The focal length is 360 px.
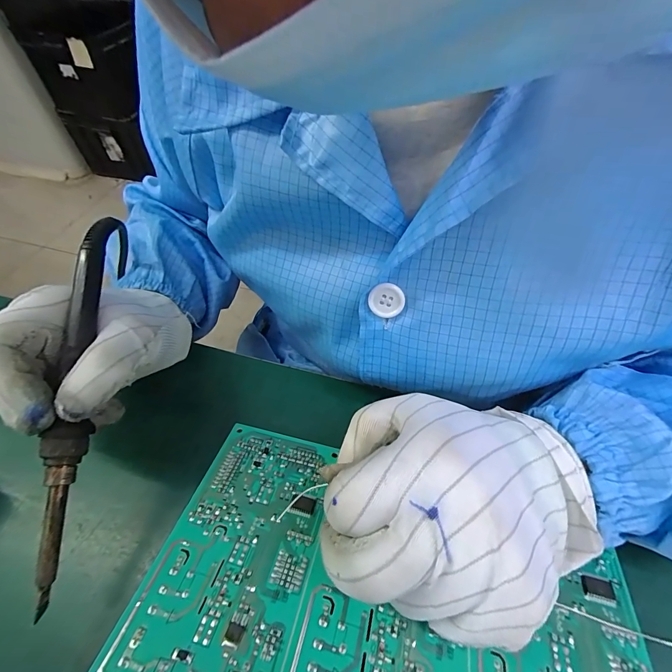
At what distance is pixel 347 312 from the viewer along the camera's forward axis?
0.680 feet

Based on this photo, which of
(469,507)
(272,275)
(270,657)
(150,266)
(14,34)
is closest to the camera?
(469,507)

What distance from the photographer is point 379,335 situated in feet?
0.68

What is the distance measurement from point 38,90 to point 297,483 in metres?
2.23

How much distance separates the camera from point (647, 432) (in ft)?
0.52

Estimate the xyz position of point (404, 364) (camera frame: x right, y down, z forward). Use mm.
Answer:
(40, 17, 205)

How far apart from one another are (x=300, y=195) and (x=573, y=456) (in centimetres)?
18.0

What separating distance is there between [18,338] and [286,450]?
0.495 feet

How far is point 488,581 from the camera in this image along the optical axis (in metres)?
0.12

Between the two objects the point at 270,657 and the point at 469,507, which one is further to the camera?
the point at 270,657

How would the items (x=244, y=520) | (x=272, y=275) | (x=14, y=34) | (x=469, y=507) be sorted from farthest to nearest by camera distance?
(x=14, y=34), (x=272, y=275), (x=244, y=520), (x=469, y=507)

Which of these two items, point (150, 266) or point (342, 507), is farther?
point (150, 266)

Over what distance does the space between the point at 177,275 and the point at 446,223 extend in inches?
8.92

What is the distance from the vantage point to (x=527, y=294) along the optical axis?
16.3 centimetres

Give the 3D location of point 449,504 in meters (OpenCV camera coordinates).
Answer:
(0.041, 0.061, 0.130)

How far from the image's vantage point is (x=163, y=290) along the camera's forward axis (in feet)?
0.89

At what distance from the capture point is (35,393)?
0.17 metres

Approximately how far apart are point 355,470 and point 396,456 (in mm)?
18

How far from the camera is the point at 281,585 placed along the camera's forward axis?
0.17 meters

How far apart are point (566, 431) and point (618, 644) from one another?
92 millimetres

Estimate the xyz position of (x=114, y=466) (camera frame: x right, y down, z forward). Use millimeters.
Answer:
(-142, 84, 228)

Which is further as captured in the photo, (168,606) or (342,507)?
(168,606)

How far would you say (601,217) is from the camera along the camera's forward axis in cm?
14.6
